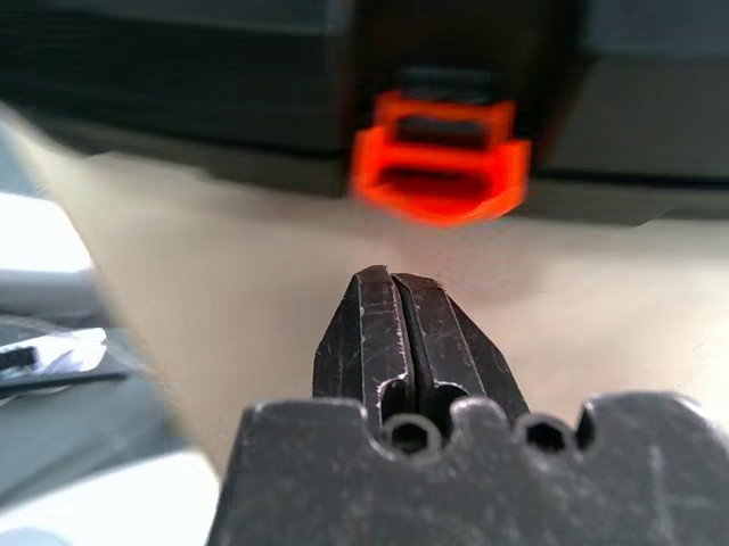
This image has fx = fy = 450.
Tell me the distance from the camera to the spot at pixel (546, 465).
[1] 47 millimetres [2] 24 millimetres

1

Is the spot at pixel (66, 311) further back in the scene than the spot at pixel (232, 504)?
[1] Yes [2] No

1

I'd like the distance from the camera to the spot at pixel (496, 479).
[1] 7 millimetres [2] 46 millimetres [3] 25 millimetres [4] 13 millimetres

2

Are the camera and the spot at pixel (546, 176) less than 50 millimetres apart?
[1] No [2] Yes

1

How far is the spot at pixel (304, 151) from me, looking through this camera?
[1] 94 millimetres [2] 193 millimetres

1

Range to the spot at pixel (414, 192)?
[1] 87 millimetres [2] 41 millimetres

1

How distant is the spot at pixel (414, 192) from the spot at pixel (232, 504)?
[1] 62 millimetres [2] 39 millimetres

1

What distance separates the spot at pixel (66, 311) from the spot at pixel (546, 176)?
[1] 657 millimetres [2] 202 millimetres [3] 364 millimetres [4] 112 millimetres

3

